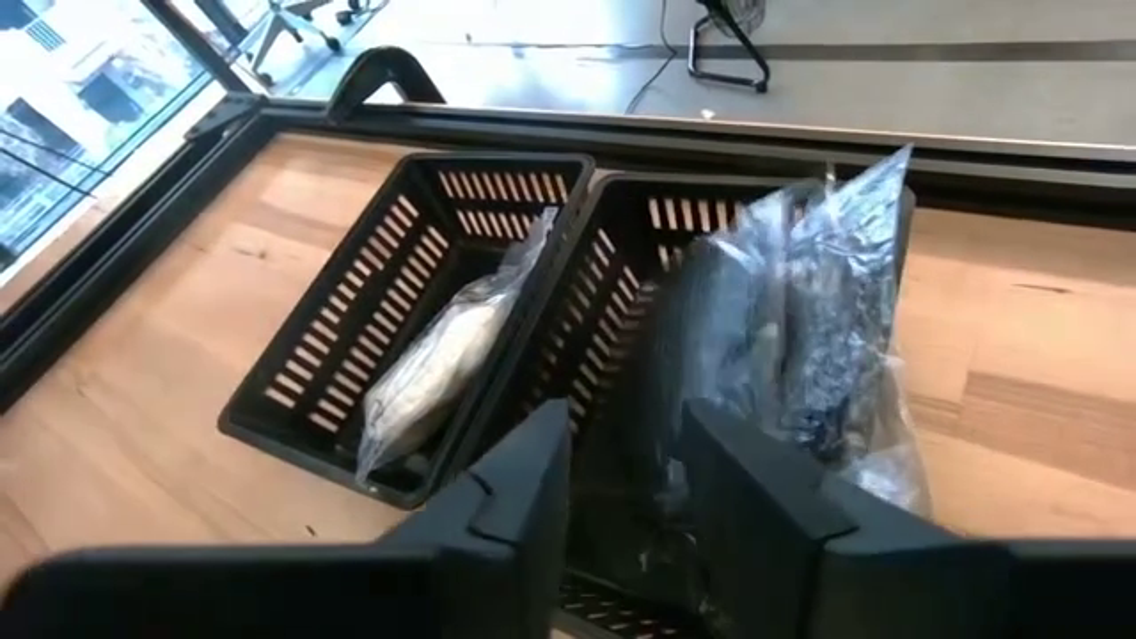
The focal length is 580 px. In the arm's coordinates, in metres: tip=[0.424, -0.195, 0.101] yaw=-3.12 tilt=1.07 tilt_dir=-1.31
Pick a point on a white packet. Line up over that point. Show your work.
White packet: pixel (444, 362)
Where the gripper would land: (741, 561)
Error right in the picture ≈ -0.081 m
Error up in the picture ≈ 0.059 m
Picture right, in the arm's axes = (cos(yaw), sin(yaw)) = (cos(-3.12), sin(-3.12)) = (-1.000, -0.022)
Picture up, in the arm's axes = (-sin(yaw), cos(yaw)) = (0.022, -1.000)
Move = error right × picture right + error up × picture up = -0.081 × (-1.000, -0.022) + 0.059 × (0.022, -1.000) = (0.082, -0.057) m
New position = tip + move = (0.424, -0.195) + (0.082, -0.057) = (0.506, -0.252) m
Length of the move = √(0.082² + (-0.057)²) = 0.100 m
Already lined up (within 0.02 m)? 0.100 ≥ 0.02, so no
